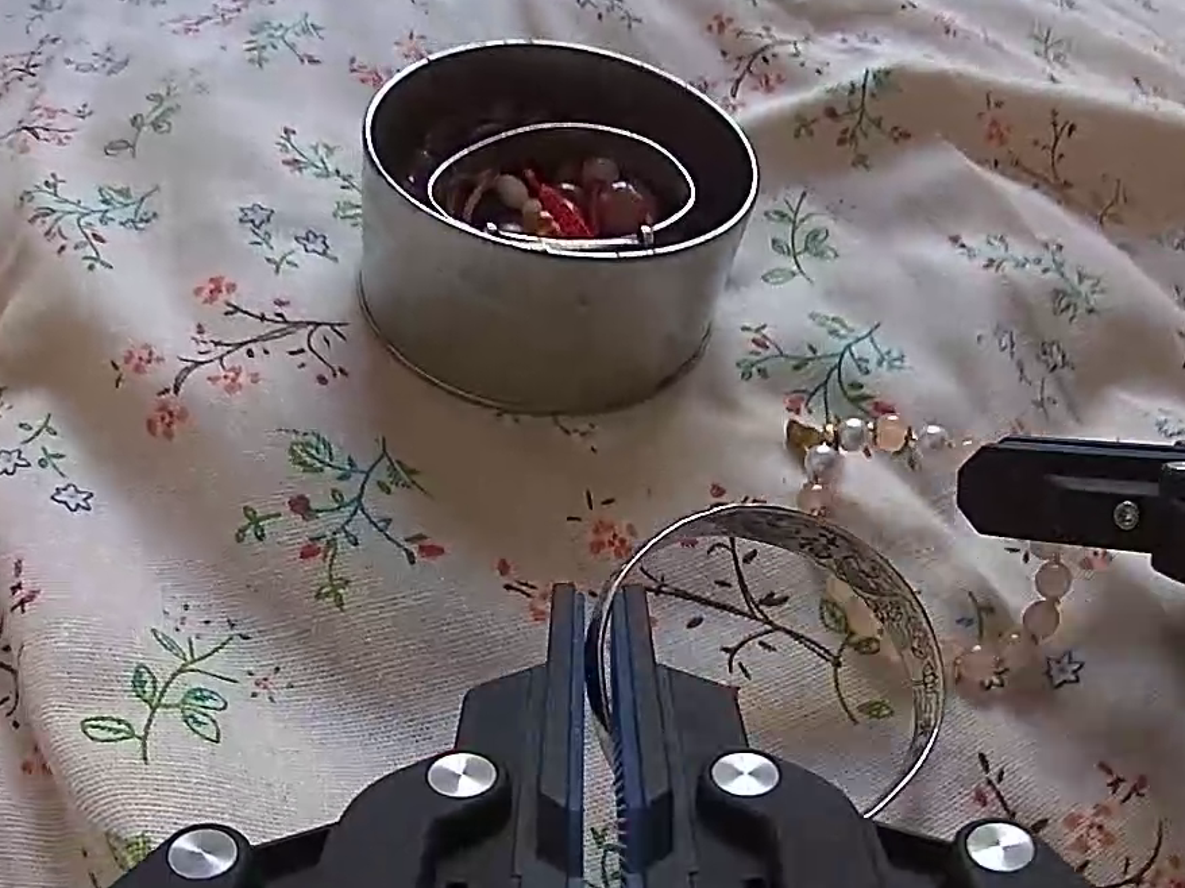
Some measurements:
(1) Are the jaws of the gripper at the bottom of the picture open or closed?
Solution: Nearly closed
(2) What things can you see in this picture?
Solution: A round metal tin of jewelry, a silver bangle, a beaded string, a floral cloth, and black gripper parts.
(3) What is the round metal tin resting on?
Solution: On the floral cloth
(4) For this image, determine the depth of the round metal tin at (x=548, y=320). Use m. Just the number.
Solution: 0.18
(5) Tell me how wide the round metal tin at (x=548, y=320) is. Use m. Just the number.
Solution: 0.09
